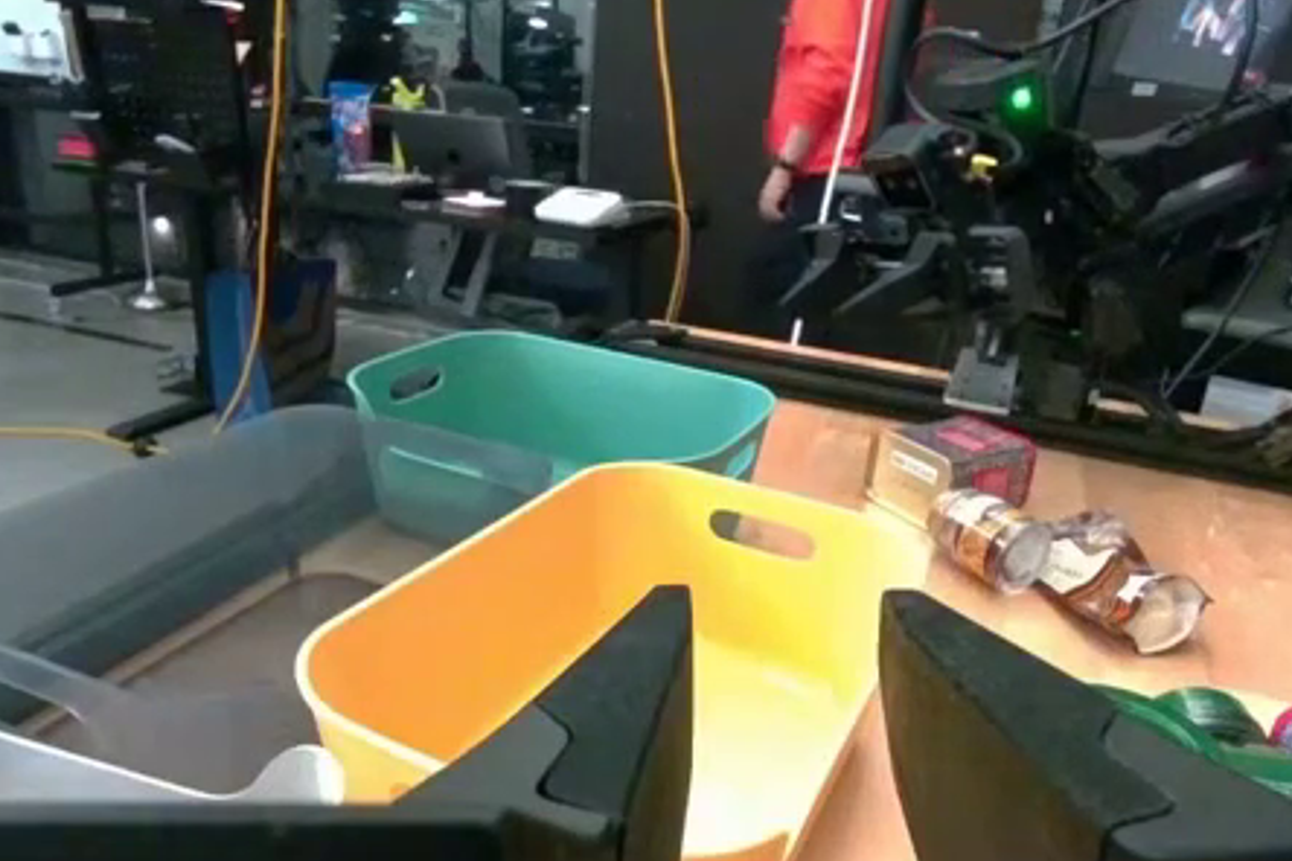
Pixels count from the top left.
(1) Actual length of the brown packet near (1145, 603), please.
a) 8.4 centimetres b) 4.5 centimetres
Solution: a
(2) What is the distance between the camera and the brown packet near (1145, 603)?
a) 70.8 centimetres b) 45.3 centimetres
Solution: b
